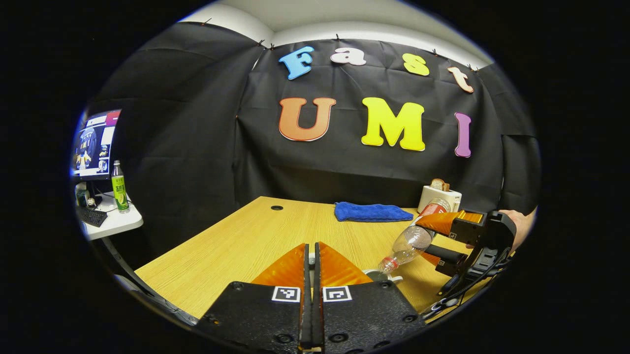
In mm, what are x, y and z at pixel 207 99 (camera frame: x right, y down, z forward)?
(-571, -483, 581)

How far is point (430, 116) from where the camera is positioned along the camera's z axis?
0.62m

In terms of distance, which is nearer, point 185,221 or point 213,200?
point 185,221

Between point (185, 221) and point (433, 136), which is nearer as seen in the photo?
point (185, 221)

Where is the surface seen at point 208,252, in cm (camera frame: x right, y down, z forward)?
(-23.5, 18.5, 24.8)

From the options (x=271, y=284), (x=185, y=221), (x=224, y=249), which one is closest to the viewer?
(x=271, y=284)

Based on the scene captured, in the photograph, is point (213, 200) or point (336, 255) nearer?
point (336, 255)

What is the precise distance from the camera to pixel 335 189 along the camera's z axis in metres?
0.77

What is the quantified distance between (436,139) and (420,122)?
139 millimetres

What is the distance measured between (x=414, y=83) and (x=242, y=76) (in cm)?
110.3

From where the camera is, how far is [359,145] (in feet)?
2.41

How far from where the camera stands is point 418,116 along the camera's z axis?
63.9 cm

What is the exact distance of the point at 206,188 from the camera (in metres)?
0.66

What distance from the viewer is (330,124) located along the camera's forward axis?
763 mm

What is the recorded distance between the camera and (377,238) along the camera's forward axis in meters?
0.43

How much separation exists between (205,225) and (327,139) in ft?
2.74

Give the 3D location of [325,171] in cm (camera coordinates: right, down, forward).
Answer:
(5.3, -4.2, 75.8)

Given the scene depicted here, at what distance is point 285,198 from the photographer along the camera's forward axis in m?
0.83

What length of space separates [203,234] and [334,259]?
0.38m

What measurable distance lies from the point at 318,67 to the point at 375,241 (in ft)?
3.65

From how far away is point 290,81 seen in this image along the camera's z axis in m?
0.81

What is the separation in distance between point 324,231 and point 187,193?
2.167 ft

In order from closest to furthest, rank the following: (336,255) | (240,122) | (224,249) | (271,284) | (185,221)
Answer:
(271,284), (336,255), (224,249), (185,221), (240,122)
